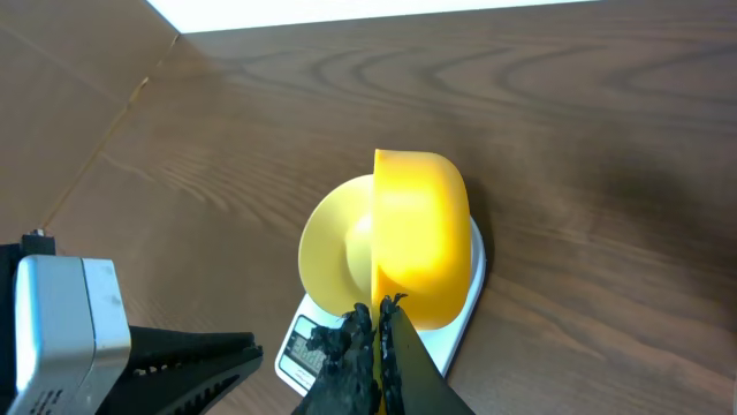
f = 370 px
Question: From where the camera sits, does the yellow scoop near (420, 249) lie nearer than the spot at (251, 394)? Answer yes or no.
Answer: Yes

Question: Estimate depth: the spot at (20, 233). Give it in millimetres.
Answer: 747 mm

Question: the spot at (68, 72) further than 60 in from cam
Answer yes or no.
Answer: No

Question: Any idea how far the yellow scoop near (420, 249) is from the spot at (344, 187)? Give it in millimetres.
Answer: 222 mm

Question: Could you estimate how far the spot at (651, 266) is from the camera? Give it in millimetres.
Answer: 272 mm

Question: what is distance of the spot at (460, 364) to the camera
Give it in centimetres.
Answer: 30.2 cm

